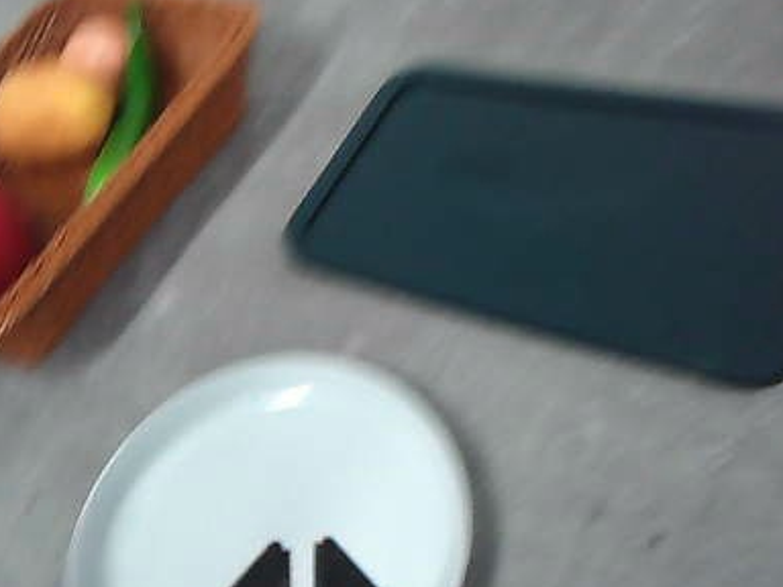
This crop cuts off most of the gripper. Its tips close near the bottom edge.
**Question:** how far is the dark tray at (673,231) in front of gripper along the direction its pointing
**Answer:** About 32.6 cm, forward only.

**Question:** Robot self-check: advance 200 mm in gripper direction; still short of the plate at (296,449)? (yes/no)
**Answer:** Yes.

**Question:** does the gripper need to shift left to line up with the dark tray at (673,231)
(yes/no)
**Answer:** No.

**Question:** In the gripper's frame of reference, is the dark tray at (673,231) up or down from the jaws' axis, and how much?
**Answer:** Move 3.4 cm down.

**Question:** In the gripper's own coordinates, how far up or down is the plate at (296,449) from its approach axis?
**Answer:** Shift 13.2 cm down.

